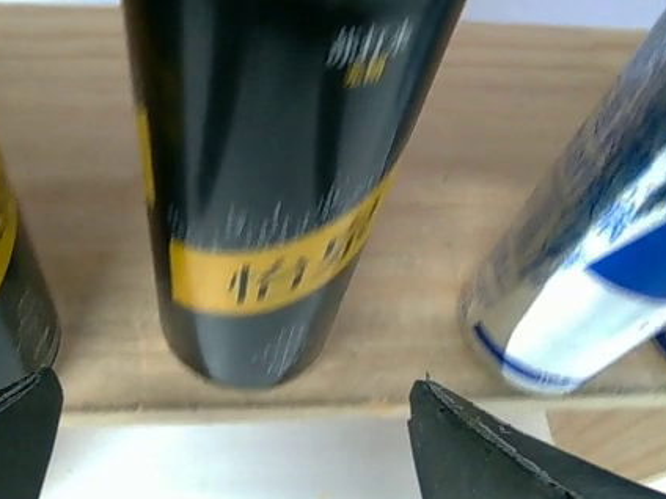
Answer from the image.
Forward gap along the gripper's pointing direction between gripper tips and the blue-silver can at (636, 250) in mm? Leave out the unit.
22
Quick one: lateral offset from the jaws to the blue-silver can at (636, 250) in mm? Leave out the unit. Positive means right.
+93
